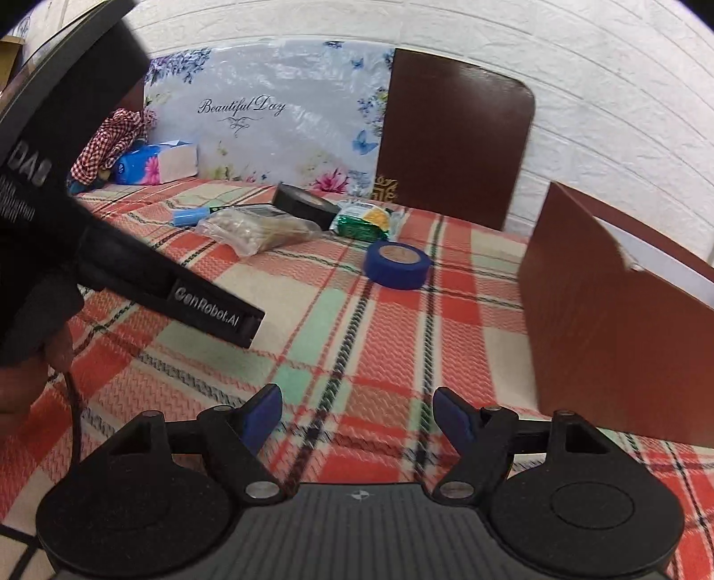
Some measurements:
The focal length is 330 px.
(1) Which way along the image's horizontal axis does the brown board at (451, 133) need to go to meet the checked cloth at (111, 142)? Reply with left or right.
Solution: left
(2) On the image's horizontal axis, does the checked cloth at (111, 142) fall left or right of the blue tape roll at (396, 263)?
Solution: left
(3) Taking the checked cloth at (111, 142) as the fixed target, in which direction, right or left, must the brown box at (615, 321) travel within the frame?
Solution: left
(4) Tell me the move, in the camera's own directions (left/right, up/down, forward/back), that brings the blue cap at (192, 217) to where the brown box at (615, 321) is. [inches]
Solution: right 11.9 / down 4.1 / back 6.6
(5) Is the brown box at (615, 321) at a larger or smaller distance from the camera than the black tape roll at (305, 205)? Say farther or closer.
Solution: closer
